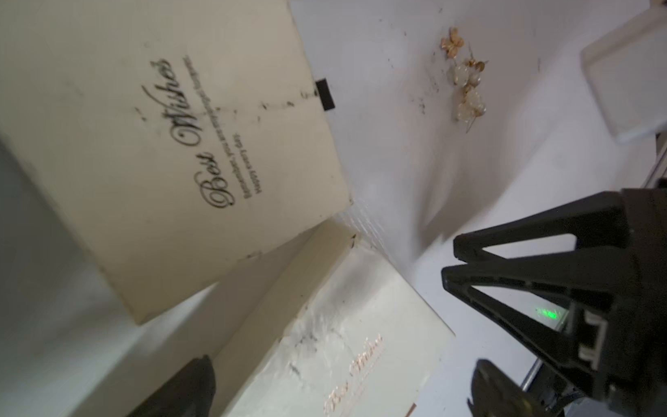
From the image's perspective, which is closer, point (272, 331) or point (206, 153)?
point (206, 153)

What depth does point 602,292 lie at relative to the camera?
0.348ft

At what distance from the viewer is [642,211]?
12.3cm

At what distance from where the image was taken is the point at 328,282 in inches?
4.17

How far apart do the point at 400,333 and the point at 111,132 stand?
5.13 inches

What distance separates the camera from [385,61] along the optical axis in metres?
0.142

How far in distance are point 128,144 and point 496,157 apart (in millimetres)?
211

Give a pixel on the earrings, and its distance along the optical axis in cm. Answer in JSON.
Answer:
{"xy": [465, 81], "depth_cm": 16.5}

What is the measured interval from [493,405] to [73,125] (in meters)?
0.132

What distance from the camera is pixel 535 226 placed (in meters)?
0.148

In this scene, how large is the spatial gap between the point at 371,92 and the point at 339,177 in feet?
0.207

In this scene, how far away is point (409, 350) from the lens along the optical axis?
0.441 feet

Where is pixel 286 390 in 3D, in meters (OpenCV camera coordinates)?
(-0.018, 0.066, 0.104)

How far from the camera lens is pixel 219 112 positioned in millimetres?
81

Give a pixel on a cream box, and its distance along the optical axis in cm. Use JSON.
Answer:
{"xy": [332, 357], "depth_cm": 11.2}

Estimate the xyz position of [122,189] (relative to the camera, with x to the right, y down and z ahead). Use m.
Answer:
(-0.055, -0.005, 0.073)

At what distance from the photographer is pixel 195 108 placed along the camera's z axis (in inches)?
3.06

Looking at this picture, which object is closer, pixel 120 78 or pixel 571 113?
pixel 120 78

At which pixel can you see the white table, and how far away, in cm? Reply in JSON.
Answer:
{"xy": [395, 154], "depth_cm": 15.4}
